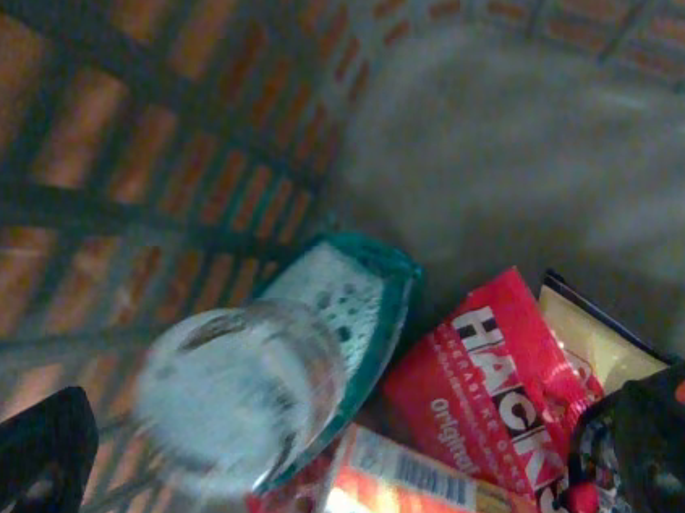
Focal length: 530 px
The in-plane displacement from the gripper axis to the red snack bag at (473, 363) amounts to 5.1 cm to the right and 8.4 cm down.
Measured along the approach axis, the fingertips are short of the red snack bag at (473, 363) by 11.2 cm.
